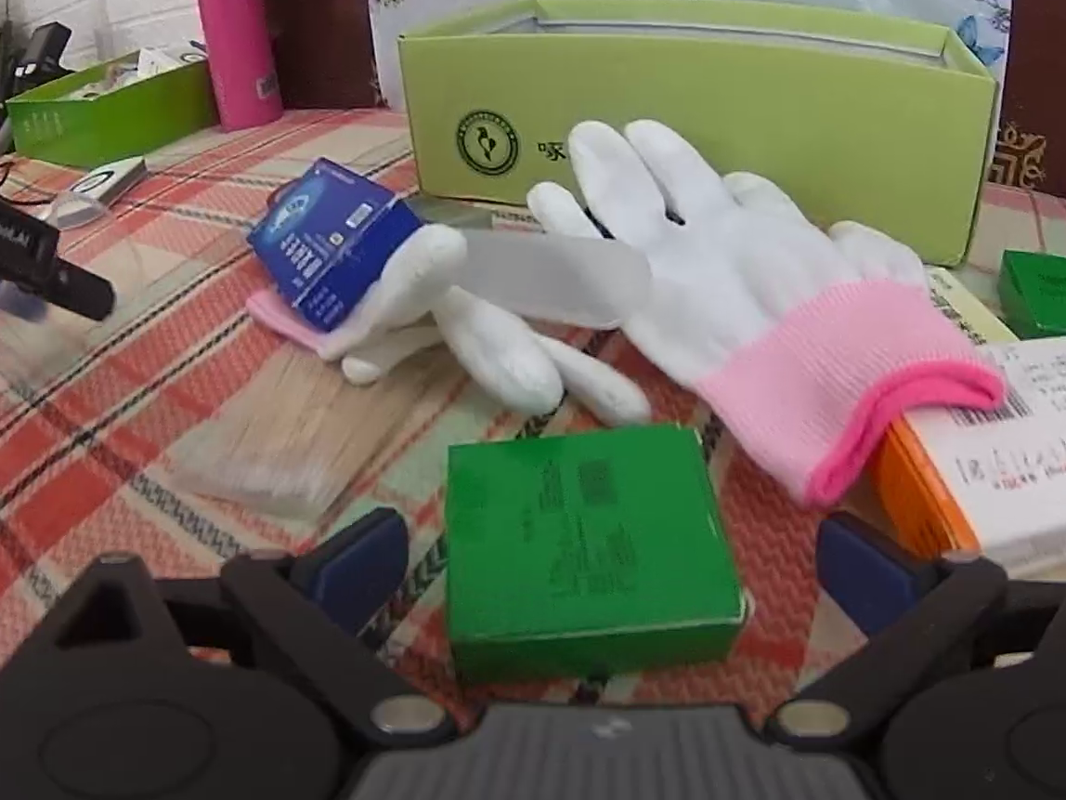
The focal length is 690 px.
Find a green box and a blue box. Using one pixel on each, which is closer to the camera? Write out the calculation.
Green box: at (584, 544), depth ~ 14.7 cm
Blue box: at (328, 248), depth ~ 23.8 cm
Comparison: 14.7 < 23.8
Closer: green box
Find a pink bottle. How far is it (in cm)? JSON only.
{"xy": [235, 24], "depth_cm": 50.3}
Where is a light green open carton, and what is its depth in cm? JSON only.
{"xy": [700, 117], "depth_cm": 28.1}
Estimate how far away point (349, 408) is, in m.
0.214
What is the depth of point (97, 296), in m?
0.216
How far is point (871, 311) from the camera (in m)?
0.178
